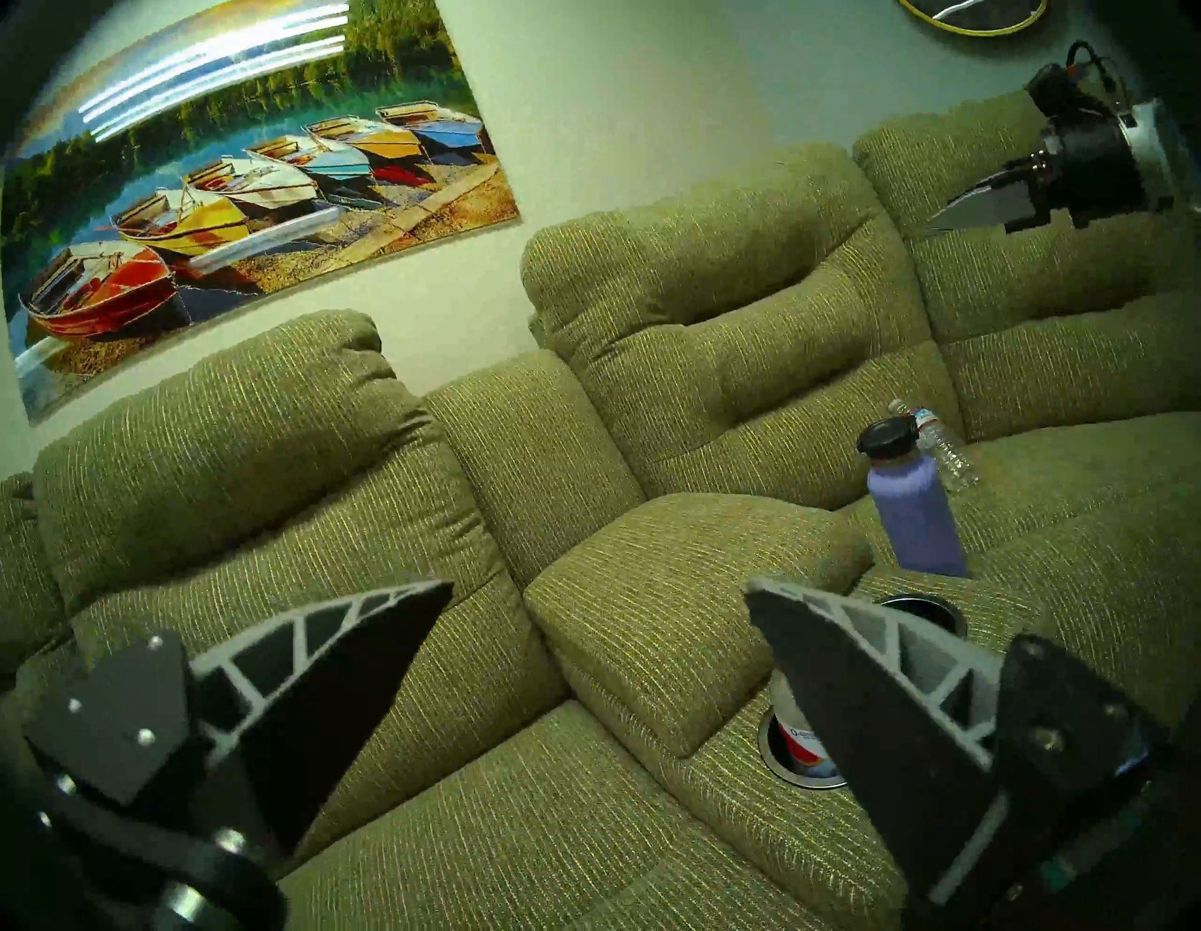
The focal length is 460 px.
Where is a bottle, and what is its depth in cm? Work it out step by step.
Position in the image: (907, 489)
Edges: (879, 514), (945, 491)
Apparent span = √((945 - 879)² + (514 - 491)²) = 70 px
Physical span ≈ 6.8 cm
Depth = focal length · physical span / apparent span = 460 · 6.8 / 70 = 44.7 cm
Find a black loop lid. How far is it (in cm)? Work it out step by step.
Position in the image: (890, 438)
Edges: (856, 447), (917, 431)
Apparent span = √((917 - 856)² + (447 - 431)²) = 63 px
Physical span ≈ 5.8 cm
Depth = focal length · physical span / apparent span = 460 · 5.8 / 63 = 42.3 cm
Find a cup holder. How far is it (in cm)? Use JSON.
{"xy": [773, 748], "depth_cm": 34.4}
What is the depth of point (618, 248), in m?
0.77
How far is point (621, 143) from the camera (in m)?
1.21
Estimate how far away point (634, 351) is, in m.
0.78
